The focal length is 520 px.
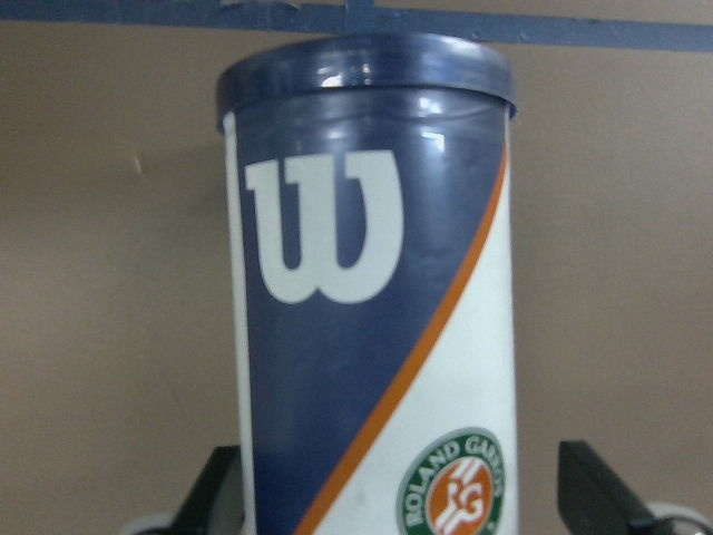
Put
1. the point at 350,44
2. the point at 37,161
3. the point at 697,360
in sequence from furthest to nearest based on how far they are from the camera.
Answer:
the point at 697,360
the point at 37,161
the point at 350,44

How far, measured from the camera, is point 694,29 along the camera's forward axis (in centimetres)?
18.7

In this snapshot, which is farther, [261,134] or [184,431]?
[184,431]

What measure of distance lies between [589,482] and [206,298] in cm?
12.6

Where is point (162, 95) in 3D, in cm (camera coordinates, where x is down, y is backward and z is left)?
(-5.8, -17.1, 6.5)

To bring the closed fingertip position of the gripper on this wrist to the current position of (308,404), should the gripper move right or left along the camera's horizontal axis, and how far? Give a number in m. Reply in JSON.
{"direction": "left", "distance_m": 0.022}

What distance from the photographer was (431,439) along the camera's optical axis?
107 millimetres

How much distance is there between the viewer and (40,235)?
0.17m

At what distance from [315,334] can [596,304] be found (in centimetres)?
12.6

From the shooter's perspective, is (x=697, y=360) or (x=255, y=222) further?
(x=697, y=360)

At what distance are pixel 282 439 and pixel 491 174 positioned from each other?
72mm

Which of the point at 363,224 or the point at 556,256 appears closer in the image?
the point at 363,224

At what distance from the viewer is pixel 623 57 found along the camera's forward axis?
185 millimetres

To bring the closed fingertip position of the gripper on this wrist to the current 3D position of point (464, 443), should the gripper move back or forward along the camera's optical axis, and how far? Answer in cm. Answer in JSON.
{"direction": "back", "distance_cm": 5.1}

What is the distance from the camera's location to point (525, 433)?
187 millimetres

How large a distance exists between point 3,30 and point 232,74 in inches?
4.28

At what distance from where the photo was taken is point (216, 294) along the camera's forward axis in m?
0.18

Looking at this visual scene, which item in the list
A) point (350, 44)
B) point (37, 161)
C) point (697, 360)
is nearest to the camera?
point (350, 44)

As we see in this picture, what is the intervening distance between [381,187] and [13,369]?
14.6cm

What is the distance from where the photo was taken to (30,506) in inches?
6.82

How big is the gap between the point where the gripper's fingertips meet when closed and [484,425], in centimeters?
5.7

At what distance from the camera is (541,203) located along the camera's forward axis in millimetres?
184

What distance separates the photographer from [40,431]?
172 millimetres

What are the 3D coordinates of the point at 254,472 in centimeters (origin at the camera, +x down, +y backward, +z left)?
(4.6, -11.8, 2.4)

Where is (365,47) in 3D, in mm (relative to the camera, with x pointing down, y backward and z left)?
(-43, -100, -2)

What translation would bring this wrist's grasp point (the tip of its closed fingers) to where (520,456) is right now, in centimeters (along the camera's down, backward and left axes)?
(1.0, -2.7, -4.7)

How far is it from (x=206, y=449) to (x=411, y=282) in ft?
0.37
